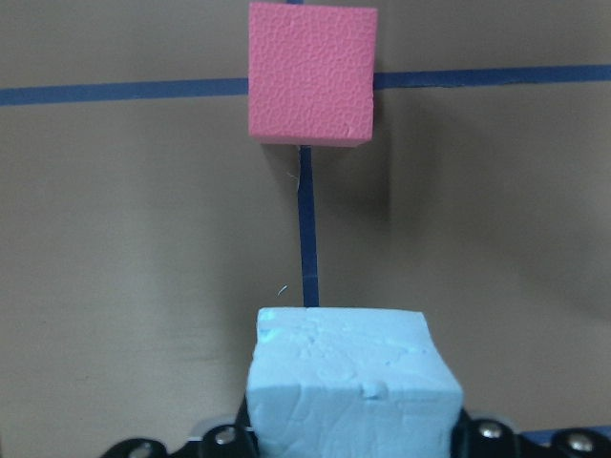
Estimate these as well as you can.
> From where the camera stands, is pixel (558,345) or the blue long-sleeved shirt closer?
Not in view
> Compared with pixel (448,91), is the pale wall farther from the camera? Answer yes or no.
Pale wall not found
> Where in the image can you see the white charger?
No white charger in view
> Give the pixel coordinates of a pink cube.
(311,72)
